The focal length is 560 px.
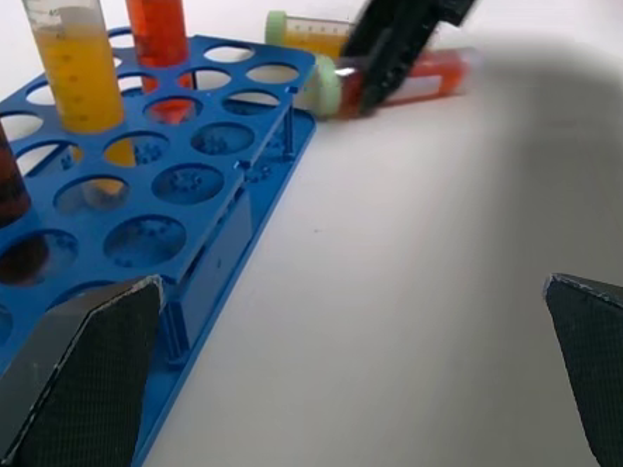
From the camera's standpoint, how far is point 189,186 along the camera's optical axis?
0.221 metres

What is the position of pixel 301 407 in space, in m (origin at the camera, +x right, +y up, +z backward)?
(-0.003, -0.060, -0.190)

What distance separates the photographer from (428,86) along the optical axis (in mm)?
351

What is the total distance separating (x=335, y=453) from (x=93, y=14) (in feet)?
0.628

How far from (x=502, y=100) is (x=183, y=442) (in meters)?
0.291

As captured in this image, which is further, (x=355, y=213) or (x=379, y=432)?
(x=355, y=213)

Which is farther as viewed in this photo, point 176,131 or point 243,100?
point 243,100

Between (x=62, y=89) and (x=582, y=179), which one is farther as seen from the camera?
(x=582, y=179)

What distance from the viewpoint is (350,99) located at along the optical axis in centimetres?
34.0

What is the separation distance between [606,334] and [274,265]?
0.173 meters

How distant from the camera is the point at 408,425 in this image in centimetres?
18.4

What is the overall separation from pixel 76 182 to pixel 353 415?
136mm

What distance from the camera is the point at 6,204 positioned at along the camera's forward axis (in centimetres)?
19.0

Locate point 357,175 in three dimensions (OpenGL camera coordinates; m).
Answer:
(0.025, 0.031, -0.297)

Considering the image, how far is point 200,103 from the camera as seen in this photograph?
0.882 ft

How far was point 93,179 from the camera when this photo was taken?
0.217m

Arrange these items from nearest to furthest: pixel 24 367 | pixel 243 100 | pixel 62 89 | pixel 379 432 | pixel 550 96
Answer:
pixel 24 367
pixel 379 432
pixel 62 89
pixel 243 100
pixel 550 96

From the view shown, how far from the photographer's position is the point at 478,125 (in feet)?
1.104

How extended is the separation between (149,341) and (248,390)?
106 millimetres

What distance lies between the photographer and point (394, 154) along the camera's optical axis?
1.022 feet

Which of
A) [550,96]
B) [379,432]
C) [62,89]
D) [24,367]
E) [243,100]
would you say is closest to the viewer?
[24,367]

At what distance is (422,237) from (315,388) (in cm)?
9.6

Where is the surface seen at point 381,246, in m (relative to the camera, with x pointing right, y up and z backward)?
(0.032, -0.006, -0.253)
